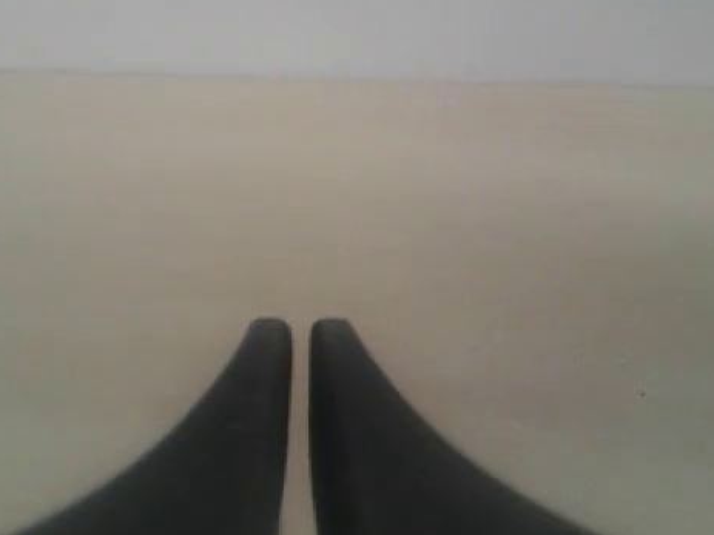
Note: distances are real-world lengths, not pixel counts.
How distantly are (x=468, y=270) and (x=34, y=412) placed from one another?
9.79 inches

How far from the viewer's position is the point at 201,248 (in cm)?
47.0

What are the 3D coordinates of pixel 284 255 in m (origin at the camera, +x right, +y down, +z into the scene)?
(-0.045, -0.008, 0.466)

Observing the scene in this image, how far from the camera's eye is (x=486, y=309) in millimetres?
431

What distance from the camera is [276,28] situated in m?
0.653

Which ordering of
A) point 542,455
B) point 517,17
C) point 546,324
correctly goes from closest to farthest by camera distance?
point 542,455, point 546,324, point 517,17

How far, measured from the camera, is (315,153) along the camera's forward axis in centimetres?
56.9

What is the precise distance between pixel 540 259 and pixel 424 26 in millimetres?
276

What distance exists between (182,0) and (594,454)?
0.496 meters

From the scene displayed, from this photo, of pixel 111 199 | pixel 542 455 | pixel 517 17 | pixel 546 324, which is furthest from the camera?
pixel 517 17

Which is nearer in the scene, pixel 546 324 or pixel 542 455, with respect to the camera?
pixel 542 455

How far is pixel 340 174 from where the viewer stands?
1.789 feet

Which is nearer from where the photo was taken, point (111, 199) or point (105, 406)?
point (105, 406)

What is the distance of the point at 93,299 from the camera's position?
429mm

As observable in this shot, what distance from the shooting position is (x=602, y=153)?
57.8 centimetres

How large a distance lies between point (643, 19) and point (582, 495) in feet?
1.493

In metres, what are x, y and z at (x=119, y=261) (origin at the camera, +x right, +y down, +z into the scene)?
(-0.145, -0.004, 0.458)

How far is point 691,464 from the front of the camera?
0.354 m

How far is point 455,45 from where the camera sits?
0.663m

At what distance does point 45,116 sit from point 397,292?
356 mm

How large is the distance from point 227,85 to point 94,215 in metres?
0.222

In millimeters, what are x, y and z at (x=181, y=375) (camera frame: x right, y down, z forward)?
(-89, 54, 385)

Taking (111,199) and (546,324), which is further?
(111,199)
